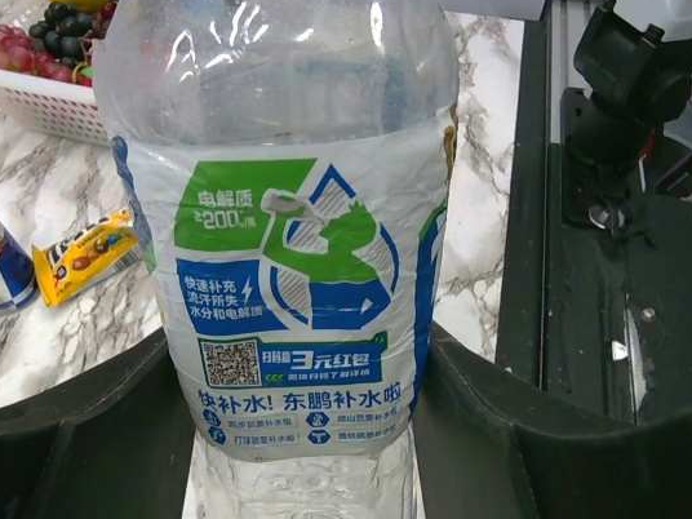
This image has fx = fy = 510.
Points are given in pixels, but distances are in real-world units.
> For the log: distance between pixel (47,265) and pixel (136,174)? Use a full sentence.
Measured point to point, pixel (47,265) and pixel (136,174) are 15.8 in apart.
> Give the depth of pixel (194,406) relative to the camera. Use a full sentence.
Pixel (194,406) has a depth from the camera of 4.0 in.
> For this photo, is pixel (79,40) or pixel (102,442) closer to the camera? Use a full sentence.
In this photo, of pixel (79,40) and pixel (102,442), the one closer to the camera is pixel (102,442).
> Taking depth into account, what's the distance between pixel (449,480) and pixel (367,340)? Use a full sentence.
Between pixel (449,480) and pixel (367,340), the distance is 1.2 in.
